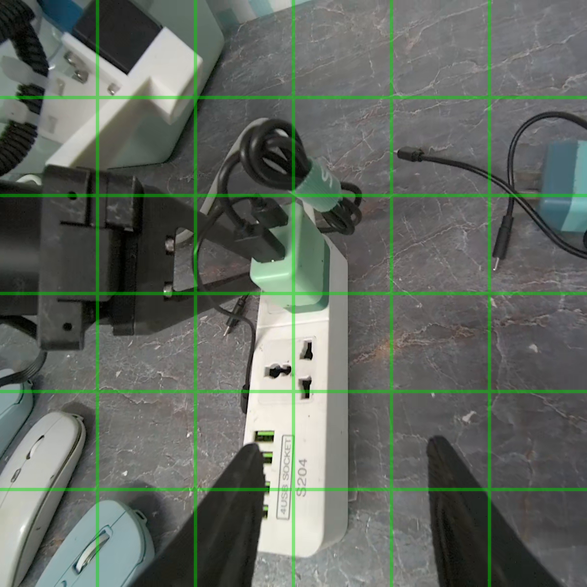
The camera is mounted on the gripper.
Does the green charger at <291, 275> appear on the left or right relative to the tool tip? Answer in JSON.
{"answer": "left"}
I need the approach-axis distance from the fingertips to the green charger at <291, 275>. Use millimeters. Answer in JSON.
{"answer_mm": 80}
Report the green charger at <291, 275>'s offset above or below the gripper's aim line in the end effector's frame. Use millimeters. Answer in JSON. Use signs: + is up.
{"up_mm": 21}
